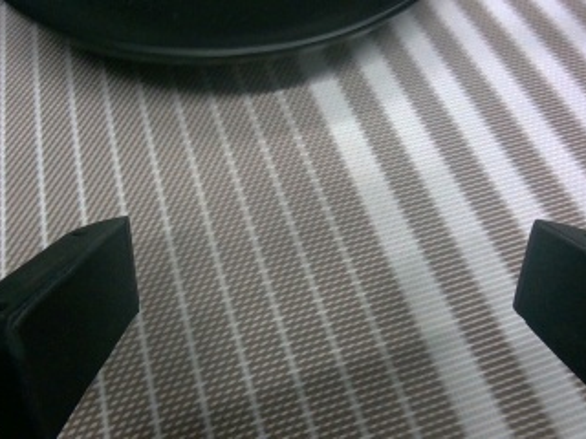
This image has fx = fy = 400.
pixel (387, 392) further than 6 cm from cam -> Yes
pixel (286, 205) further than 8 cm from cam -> Yes
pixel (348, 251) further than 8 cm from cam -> Yes
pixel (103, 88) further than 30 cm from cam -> No
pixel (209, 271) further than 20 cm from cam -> No
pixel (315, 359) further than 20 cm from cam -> No
